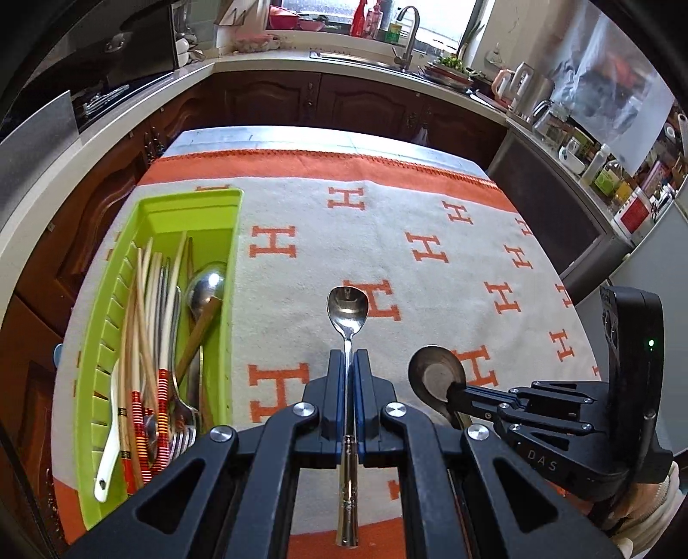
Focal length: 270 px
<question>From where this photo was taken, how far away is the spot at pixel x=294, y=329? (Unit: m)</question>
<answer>The spot at pixel x=294, y=329 sits about 0.210 metres away.</answer>
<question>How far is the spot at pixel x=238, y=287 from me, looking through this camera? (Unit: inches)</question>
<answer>About 8.7 inches from the camera.</answer>
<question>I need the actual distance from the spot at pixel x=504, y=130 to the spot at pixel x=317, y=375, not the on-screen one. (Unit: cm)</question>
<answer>Somewhere around 113.4 centimetres.</answer>
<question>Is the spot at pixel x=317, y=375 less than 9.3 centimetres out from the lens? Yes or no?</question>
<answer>No</answer>
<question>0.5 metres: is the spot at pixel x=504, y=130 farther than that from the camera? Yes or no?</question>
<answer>Yes</answer>
